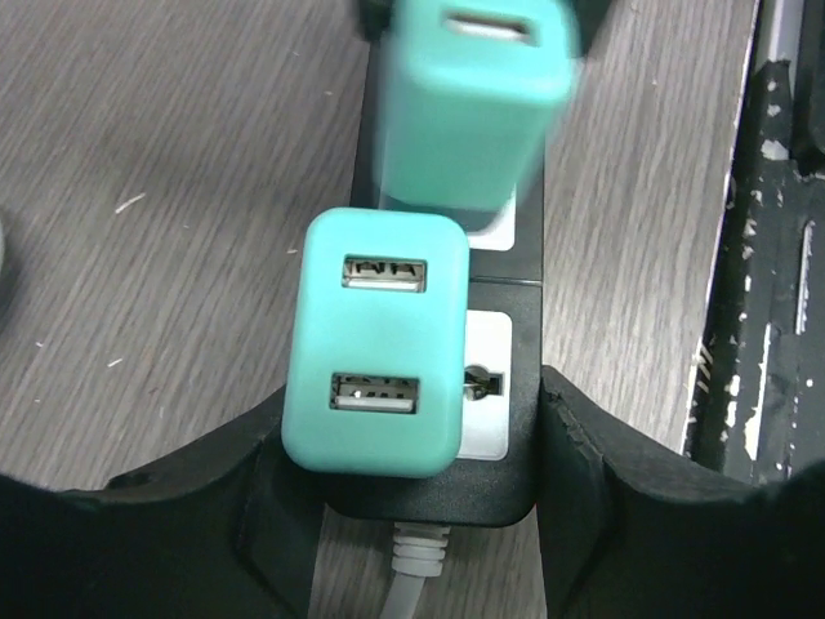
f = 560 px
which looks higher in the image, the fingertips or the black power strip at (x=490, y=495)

The fingertips are higher in the image.

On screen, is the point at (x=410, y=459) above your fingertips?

No.

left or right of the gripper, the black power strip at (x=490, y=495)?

Easy: right.

